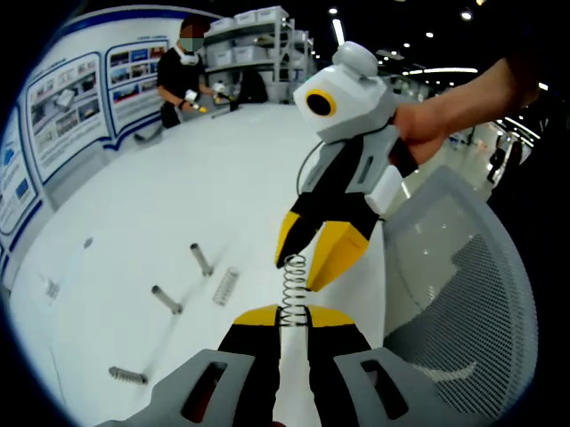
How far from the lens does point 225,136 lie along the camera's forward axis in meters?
0.695

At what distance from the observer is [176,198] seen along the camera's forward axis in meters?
0.371

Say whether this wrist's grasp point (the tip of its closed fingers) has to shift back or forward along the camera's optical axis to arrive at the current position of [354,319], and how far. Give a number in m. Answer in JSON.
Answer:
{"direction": "forward", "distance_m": 0.078}

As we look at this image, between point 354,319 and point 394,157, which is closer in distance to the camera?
point 394,157

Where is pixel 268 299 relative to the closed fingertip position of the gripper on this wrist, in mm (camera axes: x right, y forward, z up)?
(-28, 101, -41)

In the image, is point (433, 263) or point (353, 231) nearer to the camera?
point (353, 231)

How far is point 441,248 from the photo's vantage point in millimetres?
200

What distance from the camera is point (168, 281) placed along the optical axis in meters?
0.223

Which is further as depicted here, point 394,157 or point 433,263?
point 433,263

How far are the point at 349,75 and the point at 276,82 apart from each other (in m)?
2.150

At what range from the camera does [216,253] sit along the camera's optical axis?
26.7cm

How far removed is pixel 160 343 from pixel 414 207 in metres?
0.420

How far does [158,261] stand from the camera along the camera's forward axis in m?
0.246

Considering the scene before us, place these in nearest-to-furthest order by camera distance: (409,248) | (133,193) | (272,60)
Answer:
(409,248) → (133,193) → (272,60)

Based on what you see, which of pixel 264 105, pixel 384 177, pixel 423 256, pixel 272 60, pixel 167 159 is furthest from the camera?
pixel 272 60

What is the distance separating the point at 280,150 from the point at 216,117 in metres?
0.797

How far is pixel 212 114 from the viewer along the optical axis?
119.3 cm

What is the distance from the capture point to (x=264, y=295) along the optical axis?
0.220m

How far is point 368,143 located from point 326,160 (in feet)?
0.148

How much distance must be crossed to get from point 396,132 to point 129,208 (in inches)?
20.68

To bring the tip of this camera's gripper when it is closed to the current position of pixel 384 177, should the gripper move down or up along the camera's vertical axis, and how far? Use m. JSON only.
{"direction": "up", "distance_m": 0.085}

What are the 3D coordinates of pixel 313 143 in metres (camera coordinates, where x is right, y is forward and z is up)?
(0.090, 0.623, 0.260)

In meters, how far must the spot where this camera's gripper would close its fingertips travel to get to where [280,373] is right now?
0.109

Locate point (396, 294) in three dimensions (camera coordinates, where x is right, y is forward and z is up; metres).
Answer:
(0.160, 0.229, -0.113)

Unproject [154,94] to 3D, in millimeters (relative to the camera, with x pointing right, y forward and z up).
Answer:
(-1654, 1521, 1526)

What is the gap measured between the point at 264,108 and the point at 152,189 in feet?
3.696

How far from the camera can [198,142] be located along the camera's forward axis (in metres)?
0.661
